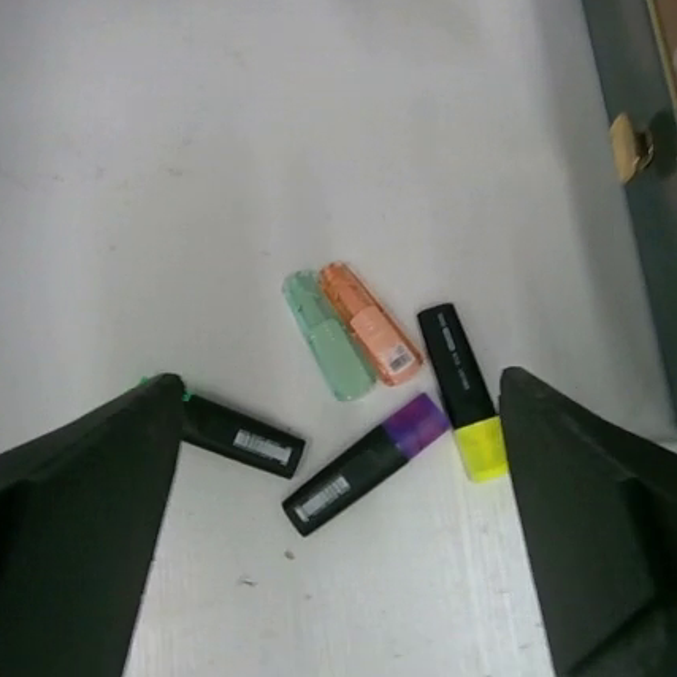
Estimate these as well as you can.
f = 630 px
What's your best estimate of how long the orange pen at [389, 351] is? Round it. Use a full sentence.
The longest side of the orange pen at [389, 351] is approximately 8 cm.

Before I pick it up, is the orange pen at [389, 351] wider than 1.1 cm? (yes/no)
yes

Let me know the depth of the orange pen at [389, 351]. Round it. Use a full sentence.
The picture puts the orange pen at [389, 351] at a depth of 37 cm.

